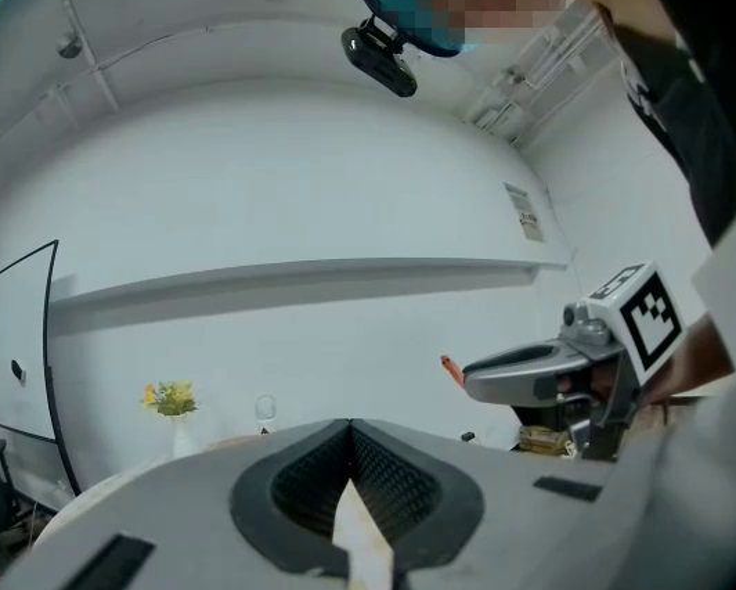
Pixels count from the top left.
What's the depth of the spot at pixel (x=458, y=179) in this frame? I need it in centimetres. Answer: Its depth is about 128.9 cm.
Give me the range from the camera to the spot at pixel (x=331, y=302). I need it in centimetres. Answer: 101.1 cm from the camera.
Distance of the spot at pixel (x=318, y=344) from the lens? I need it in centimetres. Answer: The depth is 95.8 cm.
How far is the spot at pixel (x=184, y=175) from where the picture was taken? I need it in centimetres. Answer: The depth is 76.8 cm.
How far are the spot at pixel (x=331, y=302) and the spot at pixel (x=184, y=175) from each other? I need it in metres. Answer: Straight line: 1.030 m.
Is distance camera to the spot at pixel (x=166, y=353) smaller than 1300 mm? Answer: Yes.
